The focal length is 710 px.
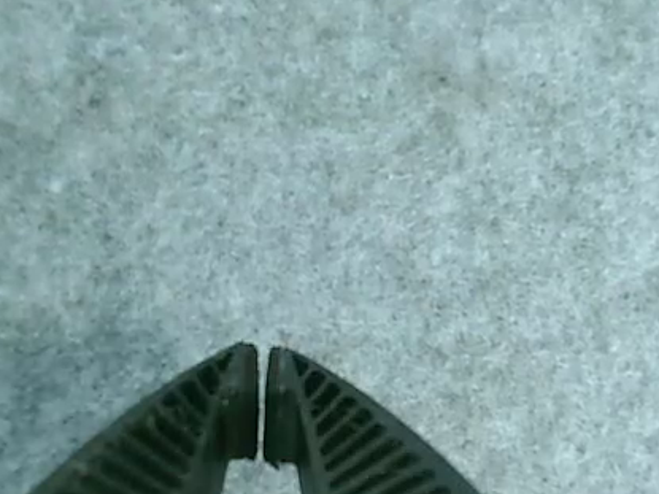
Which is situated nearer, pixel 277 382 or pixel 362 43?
pixel 277 382

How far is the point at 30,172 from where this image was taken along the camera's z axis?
0.160m

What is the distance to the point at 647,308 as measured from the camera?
186 mm

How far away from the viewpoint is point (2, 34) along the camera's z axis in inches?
6.53

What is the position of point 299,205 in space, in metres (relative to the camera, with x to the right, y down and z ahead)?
(-0.007, -0.010, 0.171)

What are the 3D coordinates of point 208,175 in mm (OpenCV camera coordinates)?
(-29, -17, 168)

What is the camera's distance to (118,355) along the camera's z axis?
0.156 metres

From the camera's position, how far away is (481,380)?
0.171 m

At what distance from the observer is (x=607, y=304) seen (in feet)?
0.601

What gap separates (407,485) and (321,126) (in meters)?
0.103

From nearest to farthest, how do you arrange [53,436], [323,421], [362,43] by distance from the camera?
1. [323,421]
2. [53,436]
3. [362,43]

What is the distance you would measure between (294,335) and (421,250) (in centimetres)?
3.8

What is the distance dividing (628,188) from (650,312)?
3.3 centimetres

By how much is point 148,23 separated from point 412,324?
0.319ft

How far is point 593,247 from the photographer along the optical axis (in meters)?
0.186

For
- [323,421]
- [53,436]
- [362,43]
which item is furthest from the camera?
[362,43]

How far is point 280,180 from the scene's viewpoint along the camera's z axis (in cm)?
17.2

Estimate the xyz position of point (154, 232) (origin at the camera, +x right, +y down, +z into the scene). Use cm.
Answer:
(-4.0, -0.3, 16.2)

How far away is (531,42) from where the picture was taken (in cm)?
19.5

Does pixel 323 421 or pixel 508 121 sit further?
pixel 508 121

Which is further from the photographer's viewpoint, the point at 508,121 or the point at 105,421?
the point at 508,121

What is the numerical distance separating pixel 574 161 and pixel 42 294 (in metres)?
0.136
